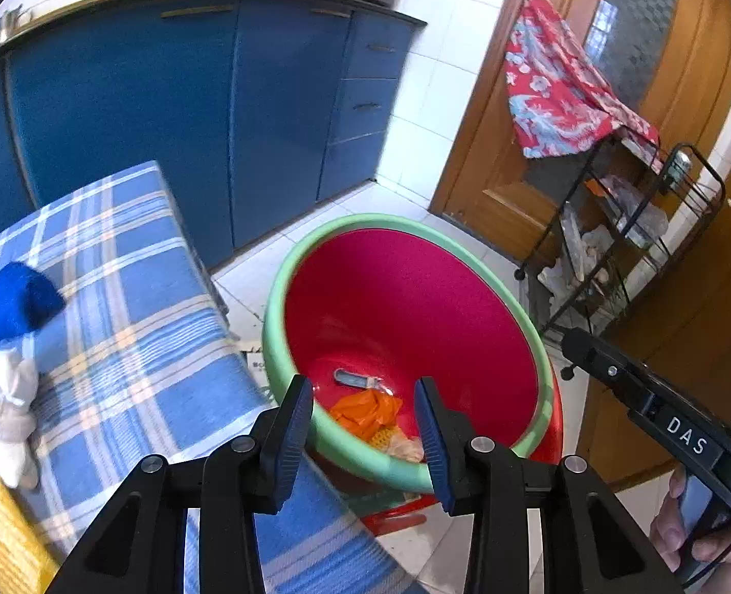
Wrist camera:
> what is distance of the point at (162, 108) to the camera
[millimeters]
Relative to the camera, the point at (162, 108) sits at a depth of 434 millimeters.
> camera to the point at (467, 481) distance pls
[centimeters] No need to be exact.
The point at (467, 481) has a depth from the camera of 7 centimeters.
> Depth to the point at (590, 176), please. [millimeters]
In this image, the depth of the point at (590, 176) is roughly 788 millimeters.
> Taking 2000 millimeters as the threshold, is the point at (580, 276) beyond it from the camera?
no
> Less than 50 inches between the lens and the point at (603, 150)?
yes
